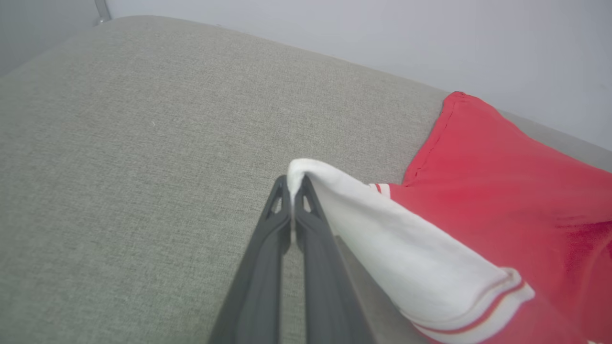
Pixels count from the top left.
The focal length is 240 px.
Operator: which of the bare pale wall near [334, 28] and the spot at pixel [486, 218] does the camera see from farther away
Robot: The bare pale wall near [334, 28]
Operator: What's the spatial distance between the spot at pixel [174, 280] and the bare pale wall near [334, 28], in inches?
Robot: 20.9in
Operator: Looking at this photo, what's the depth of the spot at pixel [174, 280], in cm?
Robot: 14.2cm
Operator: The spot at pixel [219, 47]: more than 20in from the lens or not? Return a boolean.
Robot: False
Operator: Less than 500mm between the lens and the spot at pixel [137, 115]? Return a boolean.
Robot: True
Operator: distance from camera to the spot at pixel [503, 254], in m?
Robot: 0.189m
